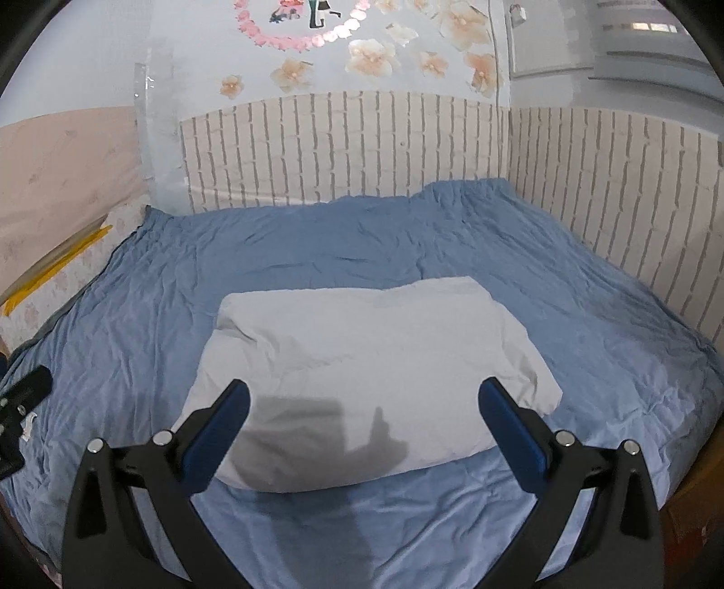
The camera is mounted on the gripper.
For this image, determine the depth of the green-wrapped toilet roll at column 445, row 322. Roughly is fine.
There isn't a green-wrapped toilet roll in this view.
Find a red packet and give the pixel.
I can't tell, because I don't see any red packet.
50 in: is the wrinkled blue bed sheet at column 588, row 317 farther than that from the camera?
nope
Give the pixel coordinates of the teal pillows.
I can't see the teal pillows here.
